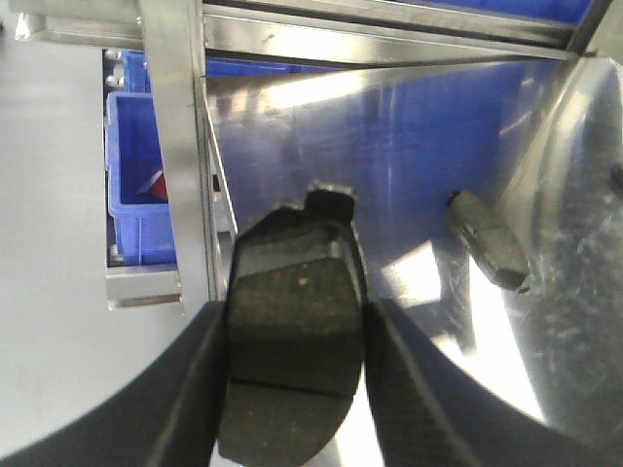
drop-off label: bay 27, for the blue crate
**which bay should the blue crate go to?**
bay 27

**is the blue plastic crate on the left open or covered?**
open

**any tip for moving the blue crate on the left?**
lift it clear of the metal frame so it doesn't snag on the post.

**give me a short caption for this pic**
dark gripper over shiny metal surfaces

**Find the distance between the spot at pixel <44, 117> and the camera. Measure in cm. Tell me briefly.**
About 175.2 cm from the camera.

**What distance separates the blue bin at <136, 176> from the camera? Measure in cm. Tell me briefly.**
Its depth is about 107.2 cm.

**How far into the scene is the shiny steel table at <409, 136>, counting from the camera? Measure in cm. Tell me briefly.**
Roughly 53.9 cm.

